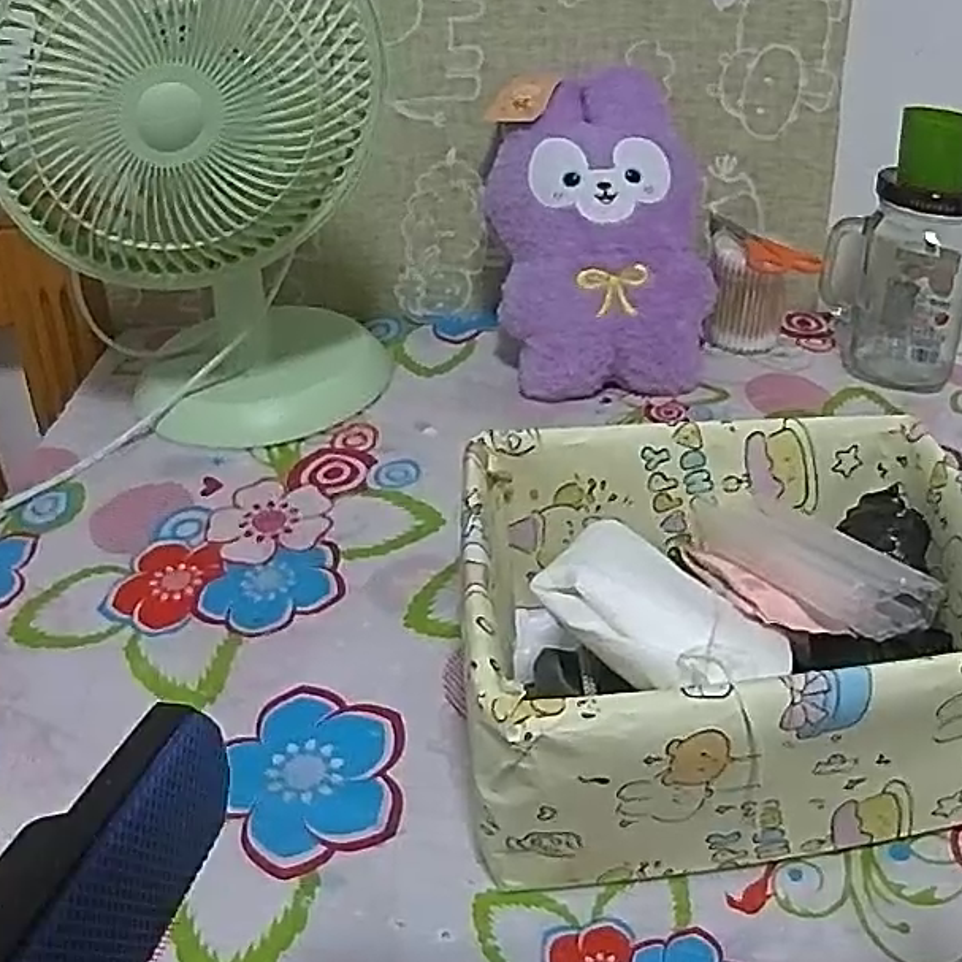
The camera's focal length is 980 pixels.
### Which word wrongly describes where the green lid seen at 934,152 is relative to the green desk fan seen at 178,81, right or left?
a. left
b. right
a

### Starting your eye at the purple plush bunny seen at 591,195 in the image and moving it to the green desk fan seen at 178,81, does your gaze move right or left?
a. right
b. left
b

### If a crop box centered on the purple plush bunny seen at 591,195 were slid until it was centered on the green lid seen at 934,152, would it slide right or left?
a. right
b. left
a

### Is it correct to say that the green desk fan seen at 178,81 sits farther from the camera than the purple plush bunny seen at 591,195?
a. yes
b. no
b

